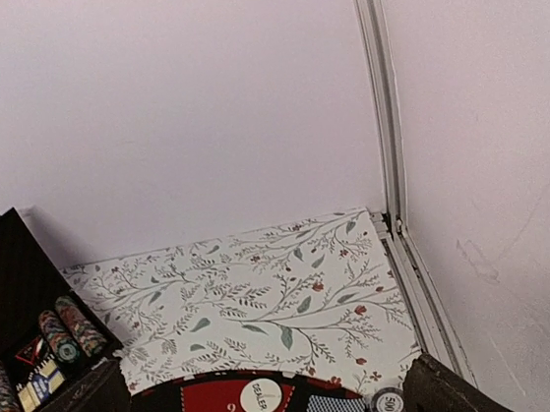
**Question:** Please tell me the depth of the point at (x=145, y=91) as seen from the camera. Roughly is fine. Say it as you would aloud.
**Answer:** Four hundred sixty-six millimetres

**Question:** Give the depth of the point at (x=514, y=215) relative to the camera. Roughly is fine. Say it as you would aloud.
**Answer:** Two hundred fourteen millimetres

**Question:** Check whether the distance from the camera to the point at (x=351, y=257) is below 800 millimetres. (yes/no)
**Answer:** Yes

**Question:** What's the spatial distance between the point at (x=351, y=327) and the point at (x=351, y=257)? Roughly is fine. Say it as you would aloud.
**Answer:** One hundred twenty-seven millimetres

**Question:** What's the depth to the point at (x=177, y=377)? Roughly is fine. Say it as you would aloud.
**Answer:** Three hundred seventy-nine millimetres

**Question:** Quick one: the point at (x=79, y=310) nearer the lens than the point at (x=498, y=125)? (yes/no)
**Answer:** No

**Question:** Find the depth of the point at (x=351, y=327). Roughly is fine. Say it as you would aloud.
**Answer:** Three hundred eighty-three millimetres

**Question:** Now find how far the point at (x=177, y=377) is from the point at (x=498, y=125). Roughly is fine. Say it as you would aloud.
**Answer:** Four hundred thirty-eight millimetres

